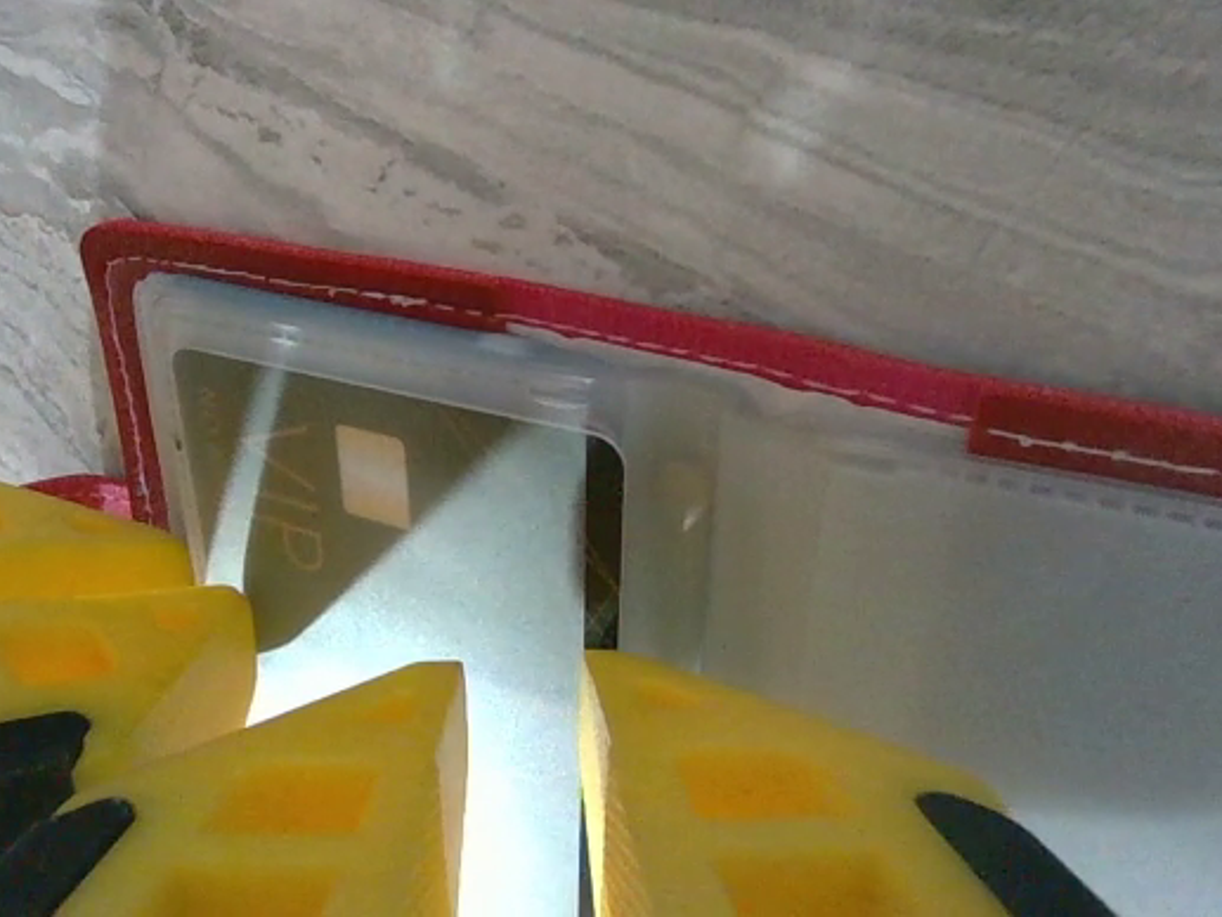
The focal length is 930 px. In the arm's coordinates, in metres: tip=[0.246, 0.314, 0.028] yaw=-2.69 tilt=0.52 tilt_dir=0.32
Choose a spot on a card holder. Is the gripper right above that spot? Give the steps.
Card holder: at (748, 374)
Going straight down, the gripper lands at: (545, 672)
Error right in the picture ≈ 0.017 m
Error up in the picture ≈ 0.035 m
Picture right, in the arm's axes = (cos(yaw), sin(yaw)) = (cos(-2.69), sin(-2.69)) = (-0.900, -0.436)
Picture up, in the arm's axes = (-sin(yaw), cos(yaw)) = (0.436, -0.900)
Move = error right · picture right + error up · picture up = 0.017 · (-0.900, -0.436) + 0.035 · (0.436, -0.900) = (0.000, -0.039) m
Goal = tip + move = (0.246, 0.314) + (0.000, -0.039) = (0.246, 0.275) m
Length of the move = √(0.000² + (-0.039)²) = 0.039 m
Lined up (within 0.02 m)? 0.039 ≥ 0.02, so no
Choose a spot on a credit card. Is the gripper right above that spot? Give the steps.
Credit card: at (393, 516)
Going straight down, the gripper lands at: (545, 672)
Error right in the picture ≈ -0.018 m
Error up in the picture ≈ 0.014 m
Picture right, in the arm's axes = (cos(yaw), sin(yaw)) = (cos(-2.69), sin(-2.69)) = (-0.900, -0.436)
Picture up, in the arm's axes = (-sin(yaw), cos(yaw)) = (0.436, -0.900)
Move = error right · picture right + error up · picture up = -0.018 · (-0.900, -0.436) + 0.014 · (0.436, -0.900) = (0.022, -0.005) m
Goal = tip + move = (0.246, 0.314) + (0.022, -0.005) = (0.268, 0.309) m
Length of the move = √(0.022² + (-0.005)²) = 0.023 m
Lined up (within 0.02 m)? 0.023 ≥ 0.02, so no
